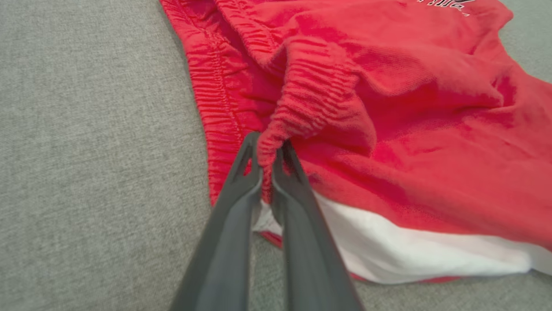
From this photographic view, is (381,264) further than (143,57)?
No

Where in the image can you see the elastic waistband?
[304,99]

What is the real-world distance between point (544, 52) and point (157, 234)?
0.370 metres

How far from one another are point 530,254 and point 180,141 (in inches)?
6.83

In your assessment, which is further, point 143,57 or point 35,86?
point 143,57

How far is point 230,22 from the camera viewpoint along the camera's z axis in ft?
0.484

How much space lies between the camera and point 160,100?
0.130m

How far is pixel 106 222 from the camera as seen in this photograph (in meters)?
0.101

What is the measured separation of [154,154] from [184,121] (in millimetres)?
21

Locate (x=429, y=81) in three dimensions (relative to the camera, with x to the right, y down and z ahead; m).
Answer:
(0.072, -0.035, 0.133)

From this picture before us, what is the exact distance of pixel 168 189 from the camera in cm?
11.2

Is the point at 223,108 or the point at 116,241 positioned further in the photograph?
the point at 223,108

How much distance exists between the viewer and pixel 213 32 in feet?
0.513

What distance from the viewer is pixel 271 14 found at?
0.167m

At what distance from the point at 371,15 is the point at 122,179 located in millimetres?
191

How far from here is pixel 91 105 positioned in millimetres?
120

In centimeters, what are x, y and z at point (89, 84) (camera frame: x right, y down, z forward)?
(-8.9, -3.4, 12.5)

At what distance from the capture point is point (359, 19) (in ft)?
0.618
